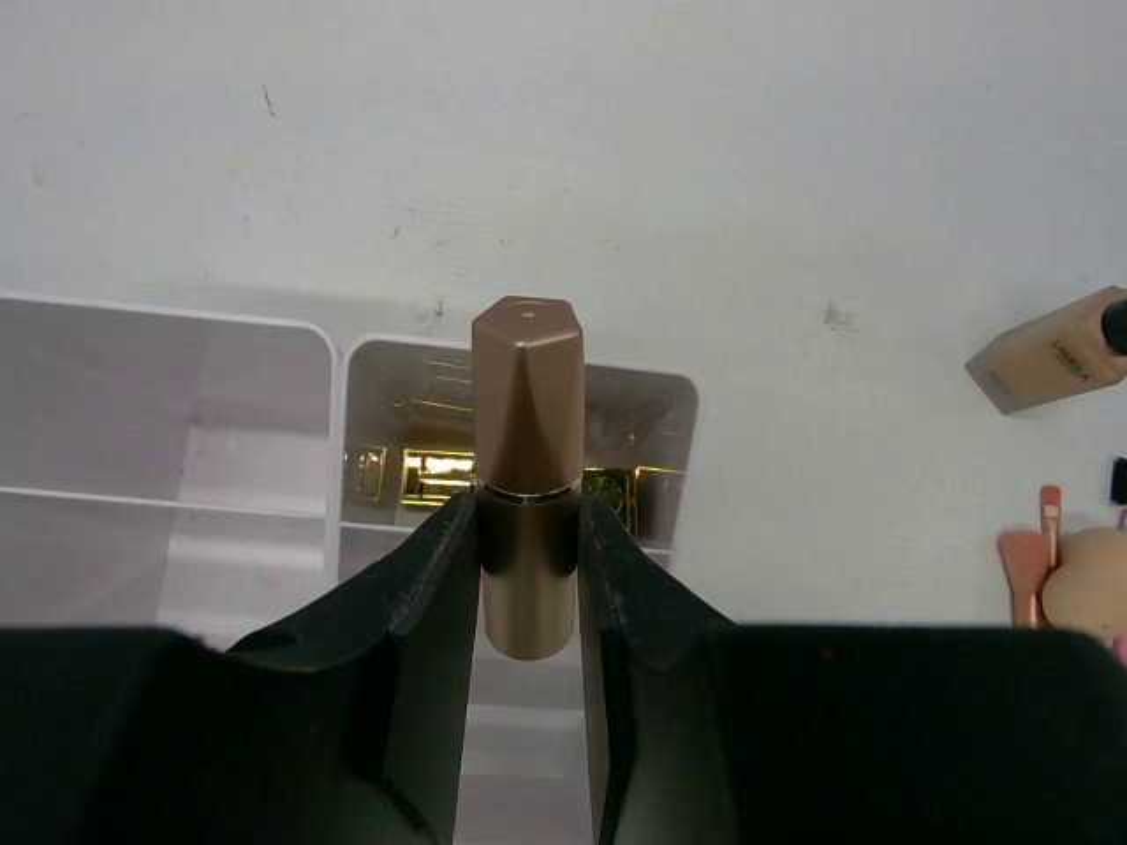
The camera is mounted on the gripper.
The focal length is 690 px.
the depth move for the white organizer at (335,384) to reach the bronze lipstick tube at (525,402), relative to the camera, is closer
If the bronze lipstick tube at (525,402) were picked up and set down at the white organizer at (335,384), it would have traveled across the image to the left.
